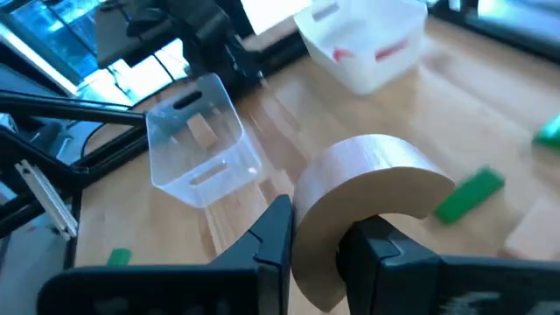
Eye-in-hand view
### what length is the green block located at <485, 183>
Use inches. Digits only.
3.1

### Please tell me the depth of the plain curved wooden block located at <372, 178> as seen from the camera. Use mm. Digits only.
78

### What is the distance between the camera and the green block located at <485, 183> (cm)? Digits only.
29.5

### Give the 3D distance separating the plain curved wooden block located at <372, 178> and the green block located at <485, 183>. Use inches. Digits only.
11.3

